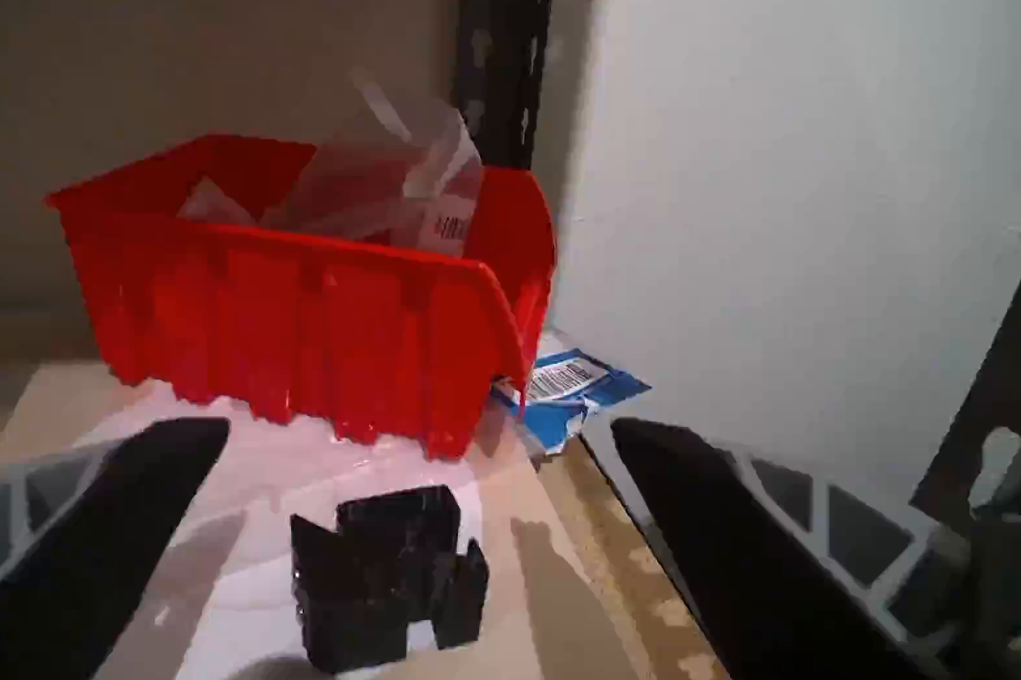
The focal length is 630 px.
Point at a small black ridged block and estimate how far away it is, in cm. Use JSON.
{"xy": [377, 572], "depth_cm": 13.8}
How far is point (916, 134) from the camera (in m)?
0.466
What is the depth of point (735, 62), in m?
0.403
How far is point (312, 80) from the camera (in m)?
0.343
